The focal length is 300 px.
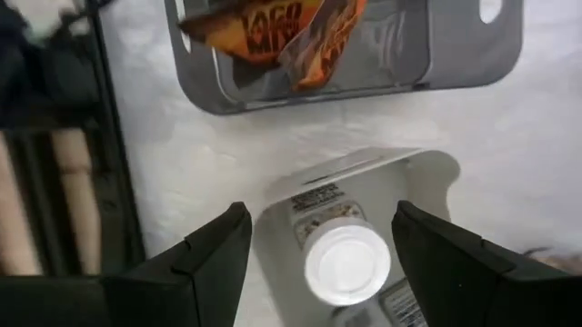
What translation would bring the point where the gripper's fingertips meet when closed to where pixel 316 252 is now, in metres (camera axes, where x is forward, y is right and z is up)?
(0.047, 0.002, -0.027)

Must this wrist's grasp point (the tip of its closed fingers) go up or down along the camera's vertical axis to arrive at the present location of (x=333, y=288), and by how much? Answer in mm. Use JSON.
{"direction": "down", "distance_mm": 47}

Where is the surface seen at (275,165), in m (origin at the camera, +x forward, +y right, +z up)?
(0.258, -0.016, 0.000)

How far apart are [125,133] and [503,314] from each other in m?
0.266

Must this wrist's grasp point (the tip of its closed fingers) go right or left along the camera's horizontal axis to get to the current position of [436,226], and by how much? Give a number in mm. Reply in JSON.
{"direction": "right", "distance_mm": 30}

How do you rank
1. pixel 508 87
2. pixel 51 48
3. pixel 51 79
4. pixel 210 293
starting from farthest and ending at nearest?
1. pixel 508 87
2. pixel 51 48
3. pixel 51 79
4. pixel 210 293

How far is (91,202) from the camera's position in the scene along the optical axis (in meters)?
0.236

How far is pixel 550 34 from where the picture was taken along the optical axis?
0.253m

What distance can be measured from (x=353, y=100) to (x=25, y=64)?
8.75 inches

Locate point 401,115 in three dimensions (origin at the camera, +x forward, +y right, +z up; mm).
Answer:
(258, 95, 44)

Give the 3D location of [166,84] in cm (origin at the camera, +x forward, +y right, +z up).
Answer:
(23.8, -10.3, 6.6)

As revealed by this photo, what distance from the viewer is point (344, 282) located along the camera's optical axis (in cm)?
15.8

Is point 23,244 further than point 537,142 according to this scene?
No

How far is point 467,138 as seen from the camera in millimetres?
266

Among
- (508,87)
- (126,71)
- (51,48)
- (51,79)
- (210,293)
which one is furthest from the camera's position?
(508,87)

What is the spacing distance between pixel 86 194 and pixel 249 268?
0.150 metres

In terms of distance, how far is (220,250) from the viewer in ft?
0.237

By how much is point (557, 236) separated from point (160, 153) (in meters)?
0.390

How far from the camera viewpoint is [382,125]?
25.8 centimetres

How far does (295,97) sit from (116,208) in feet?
0.556

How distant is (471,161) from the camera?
27.1 cm

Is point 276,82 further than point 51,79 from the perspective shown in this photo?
Yes

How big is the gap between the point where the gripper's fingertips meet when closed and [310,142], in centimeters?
15.2

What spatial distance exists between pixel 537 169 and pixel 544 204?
0.038 metres

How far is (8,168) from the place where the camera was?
9.00 inches

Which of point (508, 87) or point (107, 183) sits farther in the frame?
point (508, 87)

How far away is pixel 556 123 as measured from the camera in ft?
0.884
